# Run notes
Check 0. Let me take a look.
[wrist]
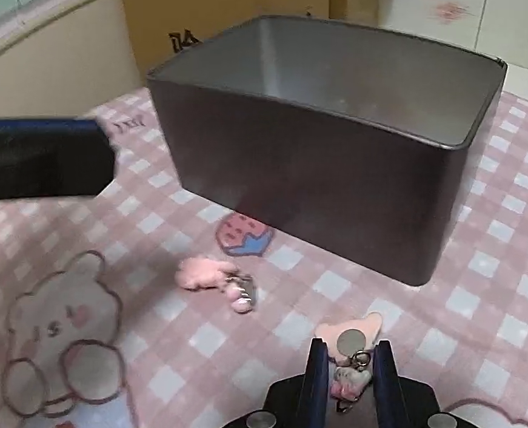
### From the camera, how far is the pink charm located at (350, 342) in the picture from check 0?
12.3 centimetres

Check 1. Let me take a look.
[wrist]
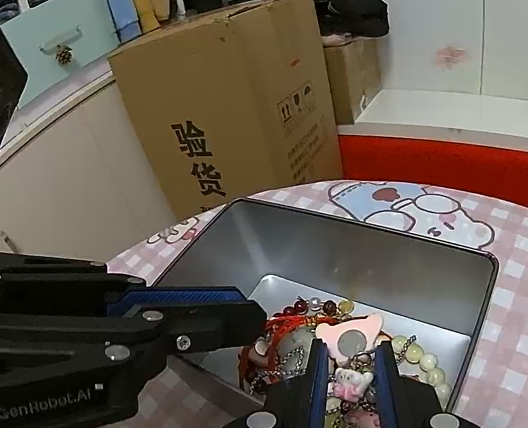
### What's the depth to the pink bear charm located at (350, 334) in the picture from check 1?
12.2 centimetres

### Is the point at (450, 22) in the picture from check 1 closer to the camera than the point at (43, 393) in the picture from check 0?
nope

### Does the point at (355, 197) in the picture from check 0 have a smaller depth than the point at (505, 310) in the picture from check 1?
yep

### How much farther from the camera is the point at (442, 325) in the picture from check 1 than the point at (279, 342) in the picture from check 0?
4.6 centimetres

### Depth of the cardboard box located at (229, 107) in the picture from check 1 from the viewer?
77.4 centimetres

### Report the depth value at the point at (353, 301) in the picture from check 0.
13.8 centimetres

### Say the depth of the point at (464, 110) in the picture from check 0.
16.7 centimetres

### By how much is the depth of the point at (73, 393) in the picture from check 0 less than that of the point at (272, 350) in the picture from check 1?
6.2 centimetres

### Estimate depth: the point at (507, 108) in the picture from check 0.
22.0 centimetres

